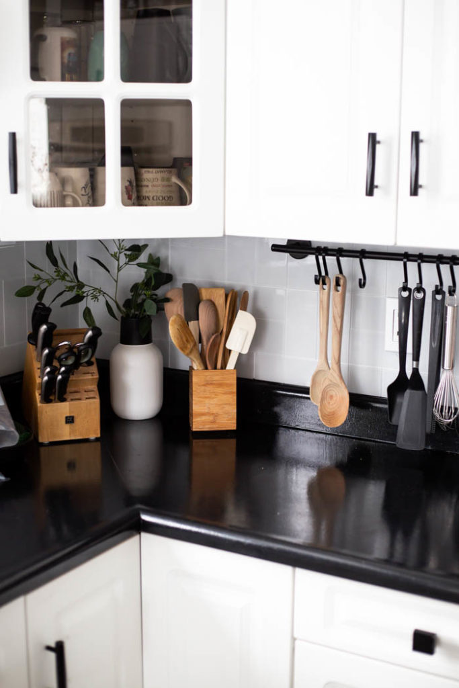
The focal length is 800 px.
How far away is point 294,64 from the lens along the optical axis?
1.50 metres

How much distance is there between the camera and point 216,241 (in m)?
2.02

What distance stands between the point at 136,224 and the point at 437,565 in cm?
86

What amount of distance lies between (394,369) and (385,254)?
0.29 m

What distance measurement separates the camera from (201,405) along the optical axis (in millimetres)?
1896

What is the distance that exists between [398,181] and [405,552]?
65 centimetres

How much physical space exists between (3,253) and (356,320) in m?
0.87

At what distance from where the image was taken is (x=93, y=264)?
218 centimetres

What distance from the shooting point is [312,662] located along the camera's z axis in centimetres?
138

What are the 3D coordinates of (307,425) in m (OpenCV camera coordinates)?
(0.19, 0.20, 1.93)

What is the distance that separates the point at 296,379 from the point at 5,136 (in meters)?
0.89

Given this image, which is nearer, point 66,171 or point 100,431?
point 66,171

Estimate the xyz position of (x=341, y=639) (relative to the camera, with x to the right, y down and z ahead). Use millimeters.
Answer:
(190, 501, 1353)

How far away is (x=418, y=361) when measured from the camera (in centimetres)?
170

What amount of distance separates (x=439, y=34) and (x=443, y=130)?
0.16m

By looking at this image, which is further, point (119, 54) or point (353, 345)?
point (353, 345)

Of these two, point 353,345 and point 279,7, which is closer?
point 279,7

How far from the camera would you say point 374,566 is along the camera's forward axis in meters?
1.28

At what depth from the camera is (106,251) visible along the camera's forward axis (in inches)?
84.6

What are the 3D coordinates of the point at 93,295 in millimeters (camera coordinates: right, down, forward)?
(-362, -128, 2127)

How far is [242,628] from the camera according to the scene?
4.68 ft
